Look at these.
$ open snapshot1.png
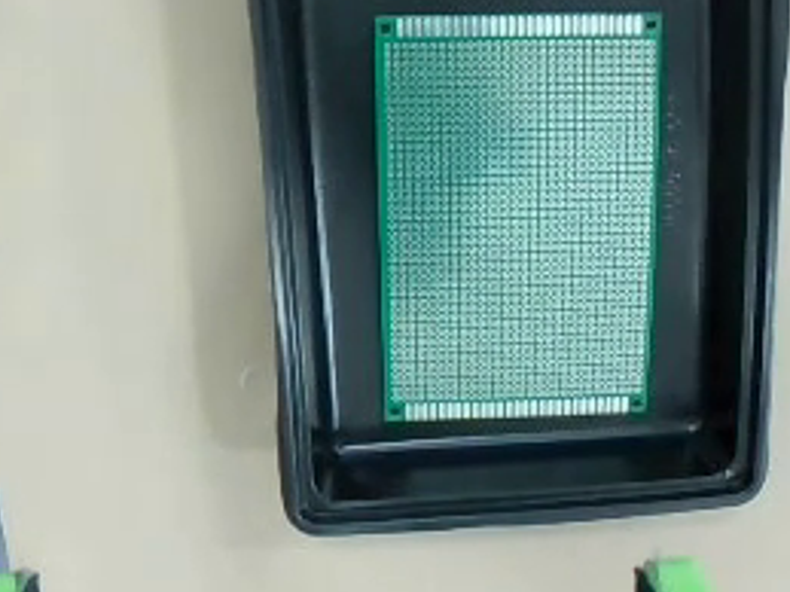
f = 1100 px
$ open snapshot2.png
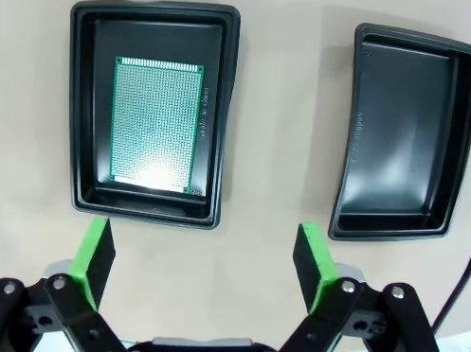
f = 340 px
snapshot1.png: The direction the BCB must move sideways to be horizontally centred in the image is left.
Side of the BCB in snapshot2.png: left.
